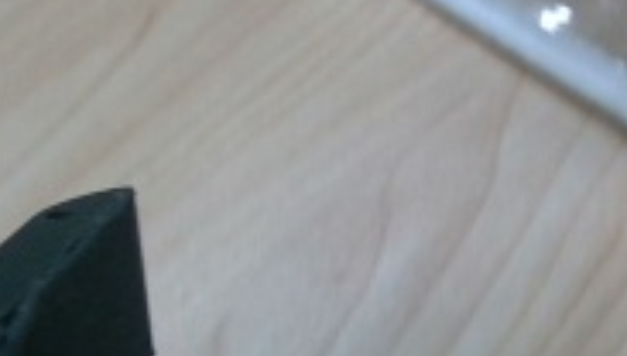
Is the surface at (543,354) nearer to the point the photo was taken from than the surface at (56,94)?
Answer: yes
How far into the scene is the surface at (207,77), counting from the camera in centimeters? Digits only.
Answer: 21.1
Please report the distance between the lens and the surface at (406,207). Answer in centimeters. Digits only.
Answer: 17.7
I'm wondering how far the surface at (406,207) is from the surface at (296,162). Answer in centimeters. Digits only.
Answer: 3.1
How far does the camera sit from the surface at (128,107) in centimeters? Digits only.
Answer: 21.0
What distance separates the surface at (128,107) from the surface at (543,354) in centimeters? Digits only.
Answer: 12.7
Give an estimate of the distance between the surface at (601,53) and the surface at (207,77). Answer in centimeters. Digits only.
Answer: 10.5
